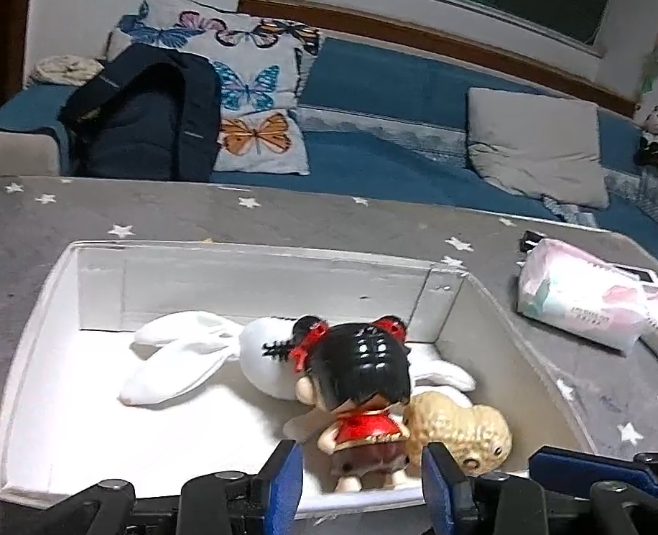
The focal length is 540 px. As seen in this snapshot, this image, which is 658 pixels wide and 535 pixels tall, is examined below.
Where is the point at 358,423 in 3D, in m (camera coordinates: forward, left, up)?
(0.266, -0.015, -0.080)

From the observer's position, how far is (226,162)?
1.468 meters

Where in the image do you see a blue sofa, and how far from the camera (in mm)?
(396,164), 1788 mm

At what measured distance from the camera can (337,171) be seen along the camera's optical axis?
1632 mm

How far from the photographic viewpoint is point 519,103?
1.919 metres

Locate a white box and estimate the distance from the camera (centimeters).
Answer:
(29, 337), 23.4 centimeters

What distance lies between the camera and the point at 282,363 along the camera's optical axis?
0.987ft

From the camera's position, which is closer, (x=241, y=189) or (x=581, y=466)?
(x=581, y=466)

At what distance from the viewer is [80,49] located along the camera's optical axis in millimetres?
1707

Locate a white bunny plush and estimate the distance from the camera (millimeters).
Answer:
(202, 351), 311 millimeters

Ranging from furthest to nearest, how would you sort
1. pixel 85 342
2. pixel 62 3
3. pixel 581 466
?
pixel 62 3
pixel 85 342
pixel 581 466

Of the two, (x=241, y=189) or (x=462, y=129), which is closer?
(x=241, y=189)

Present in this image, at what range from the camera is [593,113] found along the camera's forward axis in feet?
6.507

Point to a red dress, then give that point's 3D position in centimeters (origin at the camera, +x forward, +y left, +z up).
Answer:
(368, 426), at (26.3, -2.0, -8.1)

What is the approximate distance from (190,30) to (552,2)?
7.062 feet

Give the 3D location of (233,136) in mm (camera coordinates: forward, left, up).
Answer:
(1498, 278, 382)

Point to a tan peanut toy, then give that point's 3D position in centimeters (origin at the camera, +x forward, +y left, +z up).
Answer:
(460,430), at (28.3, -7.4, -9.1)

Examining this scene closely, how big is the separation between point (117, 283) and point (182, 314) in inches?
1.92

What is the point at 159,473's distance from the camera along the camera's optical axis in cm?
26.0

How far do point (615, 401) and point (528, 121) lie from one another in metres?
1.758

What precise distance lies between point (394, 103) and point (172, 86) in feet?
3.147

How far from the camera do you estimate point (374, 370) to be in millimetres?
272
